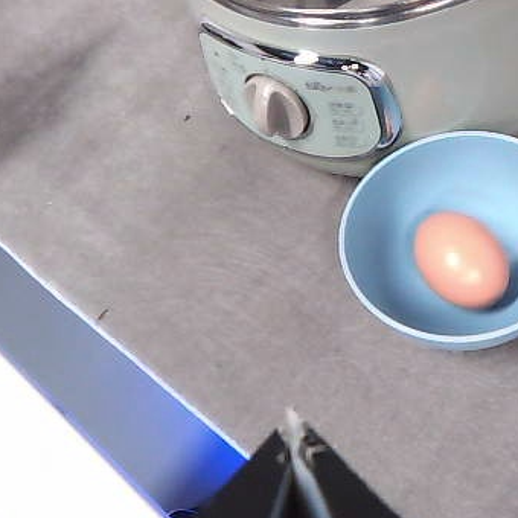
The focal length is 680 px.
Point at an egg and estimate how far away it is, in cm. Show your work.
Position in the image: (462, 259)
Edge pixels: (426, 217), (496, 302)
Size in the image = sqrt((496 - 426)^2 + (302 - 217)^2) = 110 px
Actual size: about 5.8 cm
Distance = focal length * actual size / size in the image = 680 * 5.8 / 110 = 35.9 cm
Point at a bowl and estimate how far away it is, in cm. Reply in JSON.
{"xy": [383, 274], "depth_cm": 37.4}
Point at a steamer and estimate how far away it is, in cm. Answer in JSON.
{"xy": [465, 70], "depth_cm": 33.0}
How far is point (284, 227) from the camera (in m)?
0.432
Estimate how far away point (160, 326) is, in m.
0.422
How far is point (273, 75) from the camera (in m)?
0.341
